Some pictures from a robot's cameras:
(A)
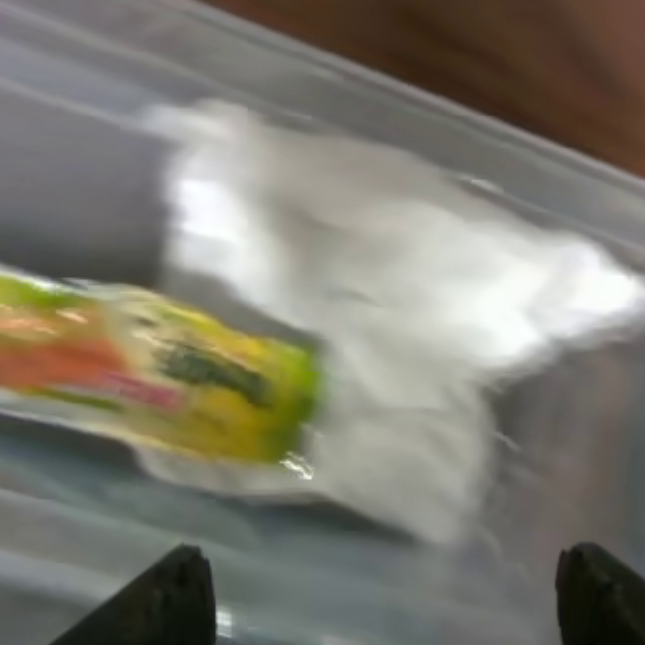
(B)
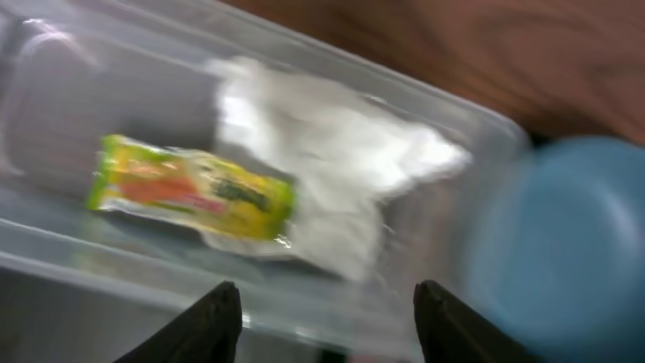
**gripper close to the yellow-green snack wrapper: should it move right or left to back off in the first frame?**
right

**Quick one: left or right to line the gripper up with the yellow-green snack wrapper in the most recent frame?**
left

